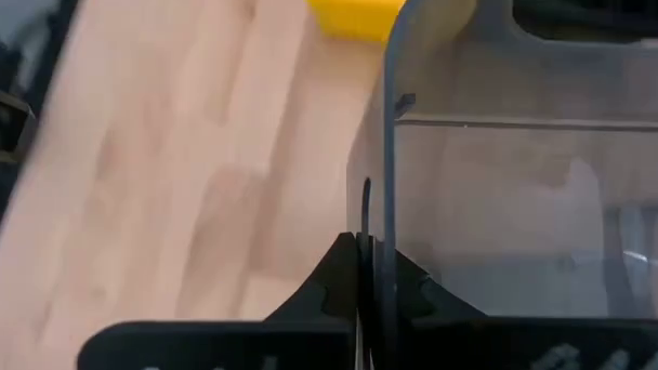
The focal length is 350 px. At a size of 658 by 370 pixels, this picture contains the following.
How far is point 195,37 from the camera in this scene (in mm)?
301

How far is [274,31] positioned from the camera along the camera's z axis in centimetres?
30.5

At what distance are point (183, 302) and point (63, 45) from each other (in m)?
0.24

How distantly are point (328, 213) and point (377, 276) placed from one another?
21.1cm

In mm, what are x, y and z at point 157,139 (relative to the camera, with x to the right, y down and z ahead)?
(-141, -38, 287)

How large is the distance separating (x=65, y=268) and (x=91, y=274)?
0.02 metres

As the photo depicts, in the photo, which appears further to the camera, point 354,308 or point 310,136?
point 310,136

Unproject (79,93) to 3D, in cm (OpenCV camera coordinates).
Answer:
(-20.8, -7.6, 28.9)

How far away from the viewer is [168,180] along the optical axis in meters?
0.28

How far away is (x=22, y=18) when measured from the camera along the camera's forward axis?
28.4 centimetres

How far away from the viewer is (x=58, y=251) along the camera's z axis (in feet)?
0.89

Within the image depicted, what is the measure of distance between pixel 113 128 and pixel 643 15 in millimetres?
422

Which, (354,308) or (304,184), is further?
(304,184)

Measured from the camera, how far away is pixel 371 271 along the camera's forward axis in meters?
0.08

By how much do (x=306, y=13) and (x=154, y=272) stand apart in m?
0.25

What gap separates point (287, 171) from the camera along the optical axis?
28.9cm

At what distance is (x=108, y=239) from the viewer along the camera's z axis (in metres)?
0.28

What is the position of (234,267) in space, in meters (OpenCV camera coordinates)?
(-0.075, 0.065, 0.277)

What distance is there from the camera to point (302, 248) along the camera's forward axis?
28.1 centimetres

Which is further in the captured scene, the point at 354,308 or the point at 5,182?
the point at 5,182

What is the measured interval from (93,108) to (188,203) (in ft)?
0.37
